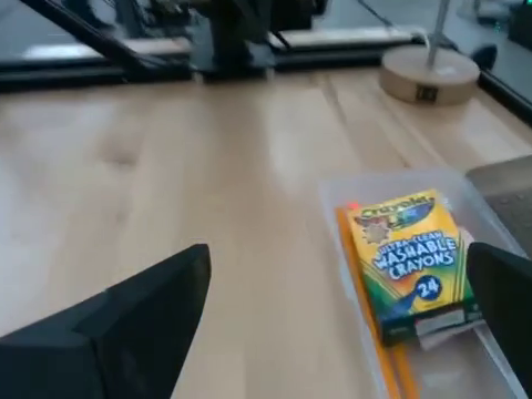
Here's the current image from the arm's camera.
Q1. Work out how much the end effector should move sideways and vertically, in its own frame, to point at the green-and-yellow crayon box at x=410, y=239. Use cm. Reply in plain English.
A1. It's 5.5 cm right and 5.6 cm down in the gripper's frame.

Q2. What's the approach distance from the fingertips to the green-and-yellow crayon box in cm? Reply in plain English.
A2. 12.6 cm in the pointing direction.

